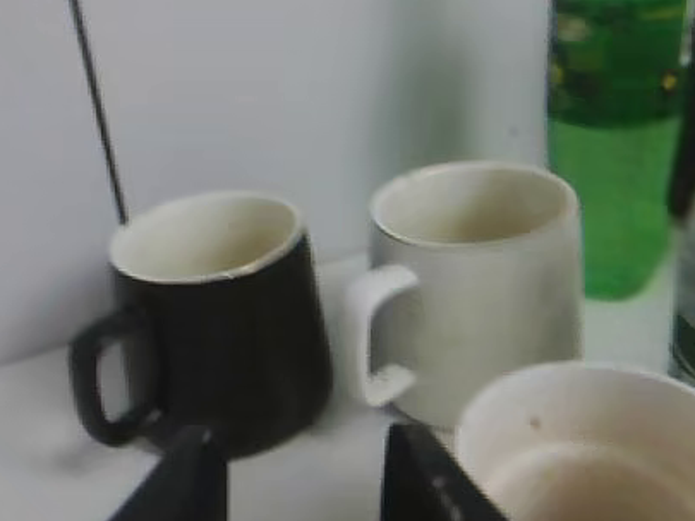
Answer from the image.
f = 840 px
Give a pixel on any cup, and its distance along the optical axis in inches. column 613, row 496, 9.4 inches
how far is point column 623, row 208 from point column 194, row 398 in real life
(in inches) About 8.6 inches
